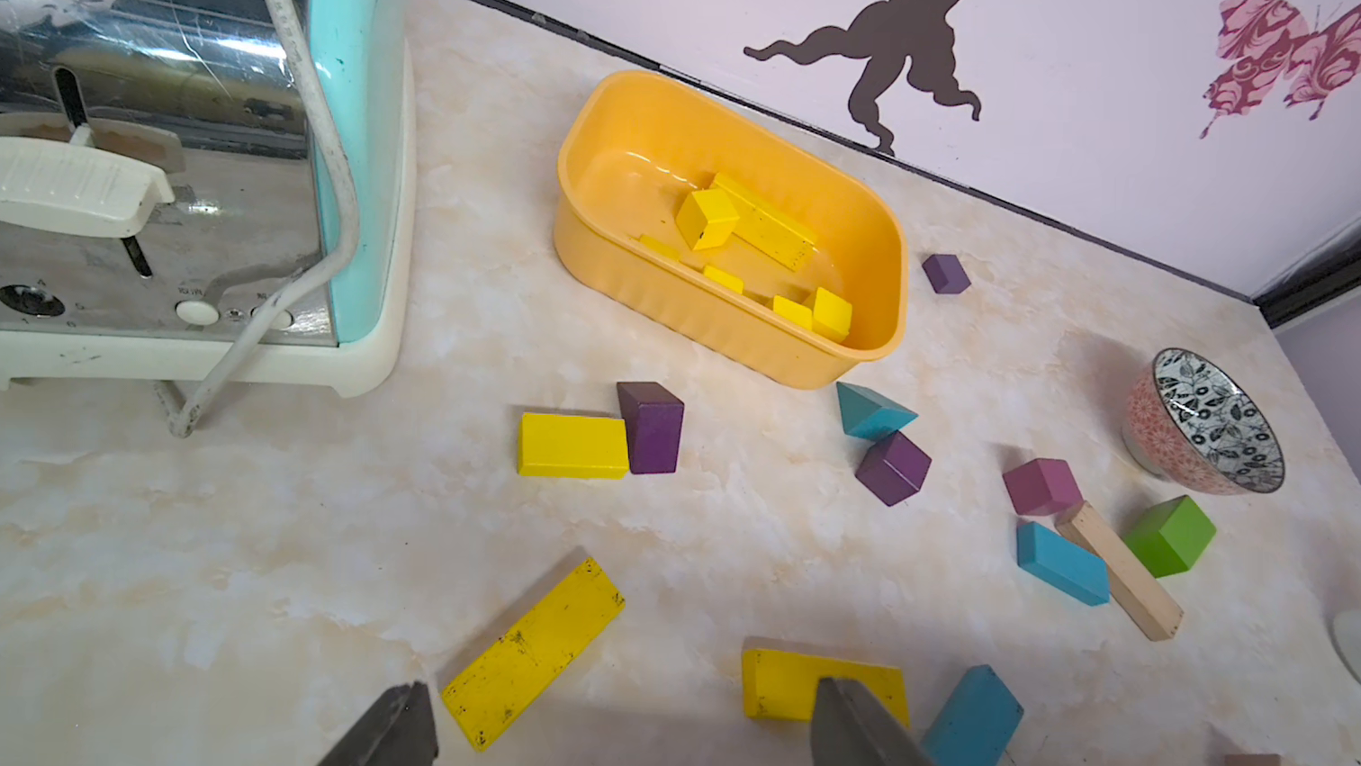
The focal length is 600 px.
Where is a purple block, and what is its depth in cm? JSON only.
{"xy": [650, 406], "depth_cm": 34.4}
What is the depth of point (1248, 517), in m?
0.515
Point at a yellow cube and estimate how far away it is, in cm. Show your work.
Pixel: (512, 672)
Edges: (510, 629), (556, 677)
Apparent span = sqrt((556 - 510)**2 + (677 - 629)**2) = 66 px
Actual span ~ 2.9 cm
Depth = focal length * actual span / apparent span = 600 * 2.9 / 66 = 26.4 cm
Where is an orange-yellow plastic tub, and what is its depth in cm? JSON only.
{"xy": [650, 143], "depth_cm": 46.8}
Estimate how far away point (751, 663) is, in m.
0.312
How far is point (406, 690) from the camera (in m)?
0.087
